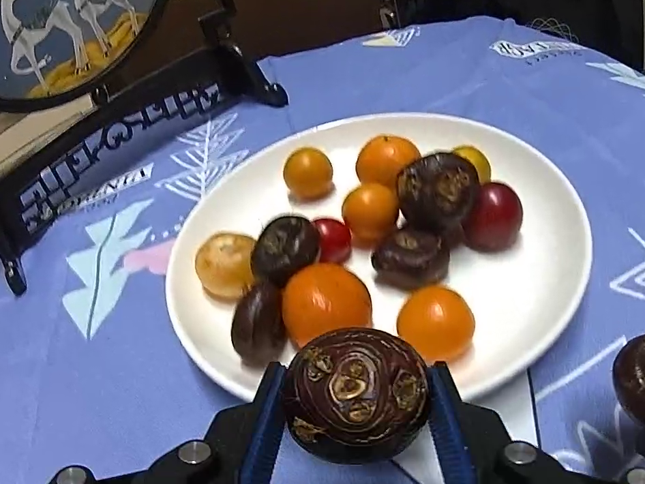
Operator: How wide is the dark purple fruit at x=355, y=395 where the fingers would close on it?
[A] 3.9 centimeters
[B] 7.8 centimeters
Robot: [A]
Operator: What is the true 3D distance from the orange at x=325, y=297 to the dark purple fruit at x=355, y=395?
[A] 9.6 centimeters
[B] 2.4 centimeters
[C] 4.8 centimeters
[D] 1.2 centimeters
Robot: [A]
